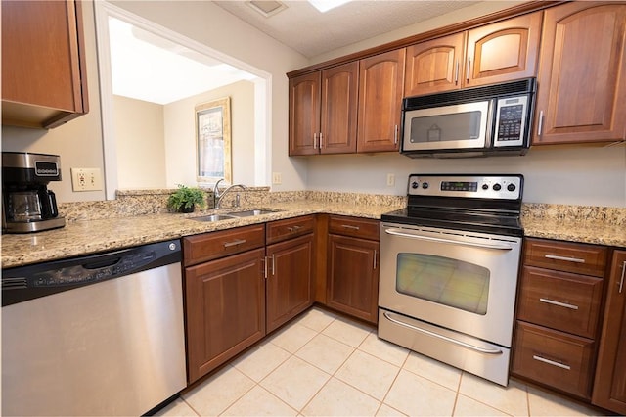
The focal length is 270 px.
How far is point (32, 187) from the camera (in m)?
1.113
